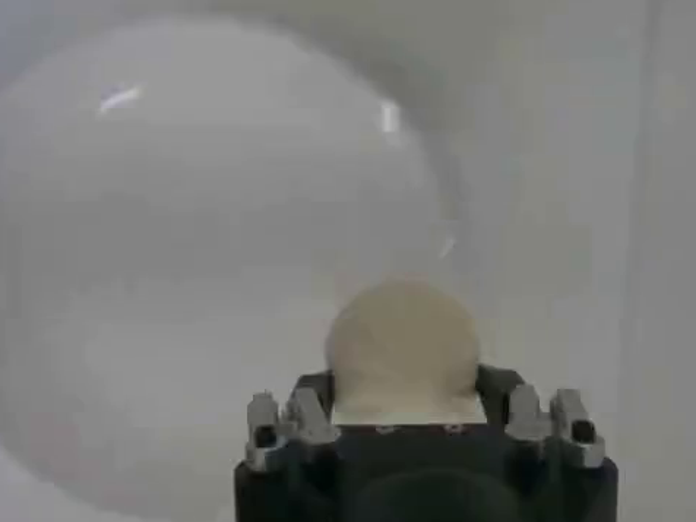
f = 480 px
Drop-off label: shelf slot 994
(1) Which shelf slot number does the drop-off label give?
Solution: The label gives shelf slot 994.
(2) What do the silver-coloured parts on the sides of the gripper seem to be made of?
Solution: They seem to be made of metal.
(3) Find the depth of the spot at pixel (38,480). A rough figure will do.
Solution: 30 cm
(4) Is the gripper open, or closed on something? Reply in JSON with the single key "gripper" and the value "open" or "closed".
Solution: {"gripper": "closed"}
(5) whats closer to the camera the plate near (179,255) or the spot at pixel (644,183)
Solution: the plate near (179,255)
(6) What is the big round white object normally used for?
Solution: Serving or holding food
